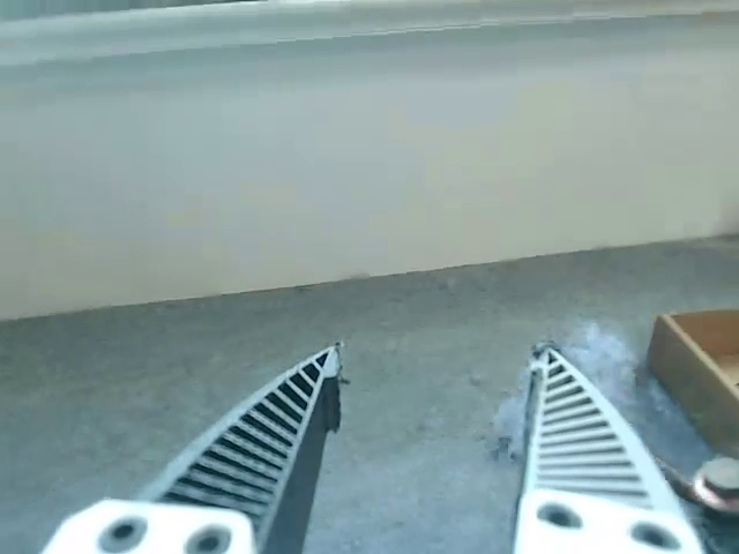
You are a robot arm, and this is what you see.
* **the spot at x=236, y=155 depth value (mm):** 470
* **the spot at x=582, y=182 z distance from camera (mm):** 520
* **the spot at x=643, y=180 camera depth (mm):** 525
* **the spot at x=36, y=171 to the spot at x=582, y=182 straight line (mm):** 510
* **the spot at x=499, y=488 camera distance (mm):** 327
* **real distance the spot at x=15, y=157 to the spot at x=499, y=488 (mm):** 472
